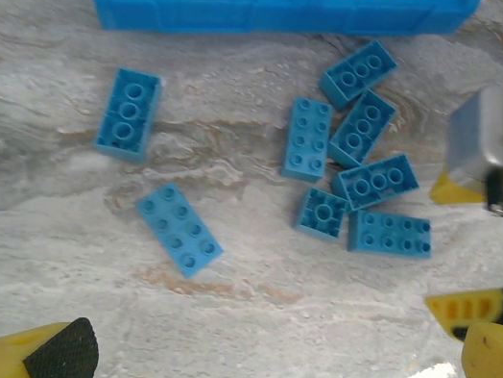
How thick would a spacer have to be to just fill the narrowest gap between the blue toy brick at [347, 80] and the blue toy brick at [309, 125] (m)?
about 0.011 m
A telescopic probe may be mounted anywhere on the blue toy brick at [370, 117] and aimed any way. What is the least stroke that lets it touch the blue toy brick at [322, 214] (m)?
about 0.028 m
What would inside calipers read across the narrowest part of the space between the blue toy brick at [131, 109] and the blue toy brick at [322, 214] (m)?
about 0.118 m
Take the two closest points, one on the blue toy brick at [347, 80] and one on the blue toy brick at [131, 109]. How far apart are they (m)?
about 0.130 m
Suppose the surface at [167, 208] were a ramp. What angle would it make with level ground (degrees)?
about 2 deg
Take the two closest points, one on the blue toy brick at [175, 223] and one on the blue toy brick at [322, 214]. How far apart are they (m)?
about 0.056 m
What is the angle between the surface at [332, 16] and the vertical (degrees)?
about 7 deg
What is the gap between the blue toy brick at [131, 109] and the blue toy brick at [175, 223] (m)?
about 0.025 m
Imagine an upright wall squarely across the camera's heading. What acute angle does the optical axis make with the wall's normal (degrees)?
about 73 deg
